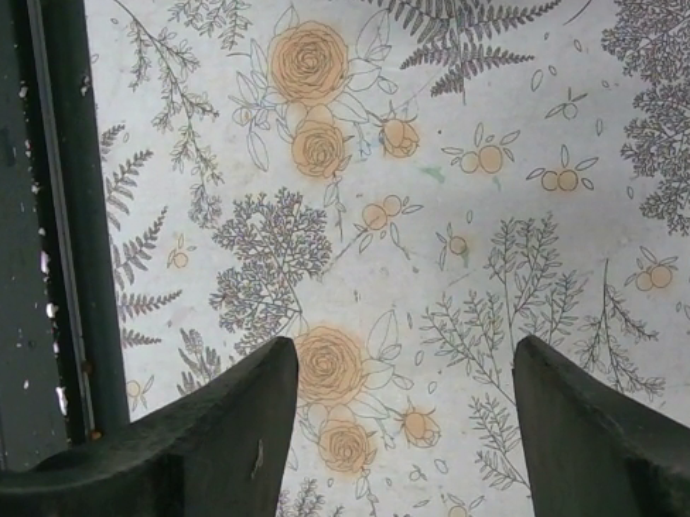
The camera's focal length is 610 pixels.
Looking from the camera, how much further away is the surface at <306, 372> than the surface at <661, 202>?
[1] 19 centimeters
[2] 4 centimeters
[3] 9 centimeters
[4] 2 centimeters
[2]
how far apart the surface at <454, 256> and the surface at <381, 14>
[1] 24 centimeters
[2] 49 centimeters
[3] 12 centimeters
[3]
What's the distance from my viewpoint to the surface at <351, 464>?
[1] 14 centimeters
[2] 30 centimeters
[2]
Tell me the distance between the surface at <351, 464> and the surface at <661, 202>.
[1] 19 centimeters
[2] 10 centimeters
[1]
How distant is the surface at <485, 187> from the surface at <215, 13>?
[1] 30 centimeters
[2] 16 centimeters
[2]
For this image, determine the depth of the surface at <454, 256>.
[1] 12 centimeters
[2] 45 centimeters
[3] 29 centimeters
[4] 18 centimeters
[3]
